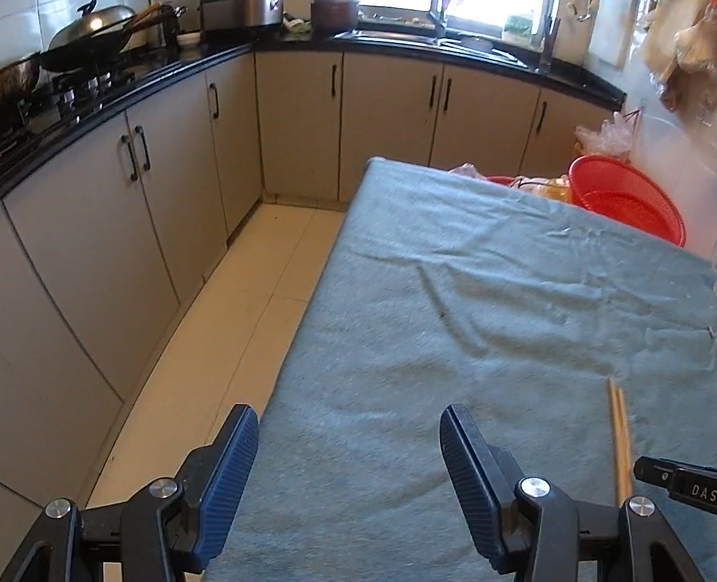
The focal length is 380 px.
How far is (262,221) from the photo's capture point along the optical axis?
5.423 ft

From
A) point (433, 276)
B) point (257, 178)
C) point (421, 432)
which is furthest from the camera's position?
point (257, 178)

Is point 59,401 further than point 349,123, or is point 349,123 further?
point 349,123

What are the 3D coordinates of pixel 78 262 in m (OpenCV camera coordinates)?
(-0.612, -0.072, 0.671)

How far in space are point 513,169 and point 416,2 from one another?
1.024 metres

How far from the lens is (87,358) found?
0.740 metres

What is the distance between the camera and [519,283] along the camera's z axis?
36.7 centimetres

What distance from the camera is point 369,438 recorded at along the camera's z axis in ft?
0.790

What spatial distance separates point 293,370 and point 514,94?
1356 millimetres

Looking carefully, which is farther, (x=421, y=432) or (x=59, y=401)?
(x=59, y=401)

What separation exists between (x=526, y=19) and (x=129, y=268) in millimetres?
1962

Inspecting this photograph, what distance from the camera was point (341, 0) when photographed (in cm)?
131.9

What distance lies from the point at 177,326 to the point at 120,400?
13.98 inches

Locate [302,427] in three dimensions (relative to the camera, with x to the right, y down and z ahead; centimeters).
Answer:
(-3.8, 9.1, 24.2)

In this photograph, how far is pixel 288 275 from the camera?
1417 mm

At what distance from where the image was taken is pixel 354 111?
137.3cm

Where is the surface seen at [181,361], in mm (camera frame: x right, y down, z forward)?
(-563, 219, 1108)

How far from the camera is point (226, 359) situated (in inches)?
44.55

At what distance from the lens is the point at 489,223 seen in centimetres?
44.5

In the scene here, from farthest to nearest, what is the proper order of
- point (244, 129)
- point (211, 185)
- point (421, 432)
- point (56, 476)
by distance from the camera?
point (244, 129)
point (211, 185)
point (56, 476)
point (421, 432)

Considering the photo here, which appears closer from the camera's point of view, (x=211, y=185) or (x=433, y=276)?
(x=433, y=276)

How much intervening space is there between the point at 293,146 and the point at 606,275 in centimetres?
139.4

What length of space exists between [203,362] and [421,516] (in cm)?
105.6
